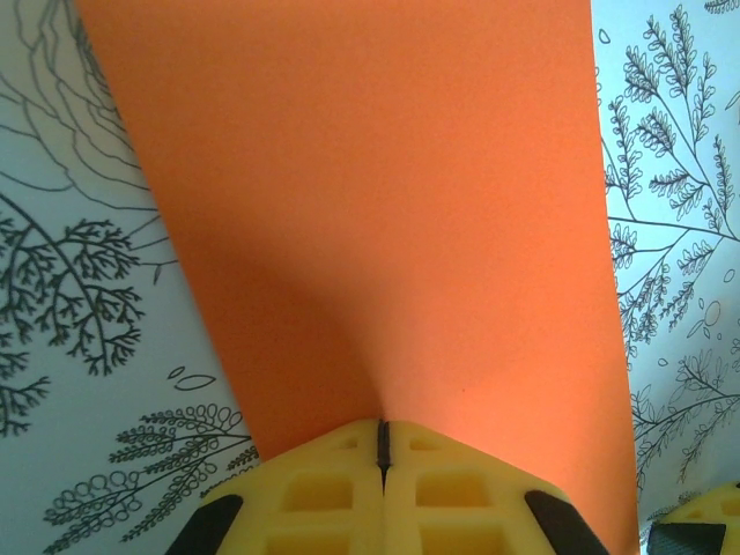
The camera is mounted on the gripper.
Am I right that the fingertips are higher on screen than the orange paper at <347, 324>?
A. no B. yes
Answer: A
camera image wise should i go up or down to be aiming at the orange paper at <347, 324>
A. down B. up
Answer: B
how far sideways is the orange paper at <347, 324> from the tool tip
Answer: 0.007 meters left
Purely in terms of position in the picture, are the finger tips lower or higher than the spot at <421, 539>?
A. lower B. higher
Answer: B
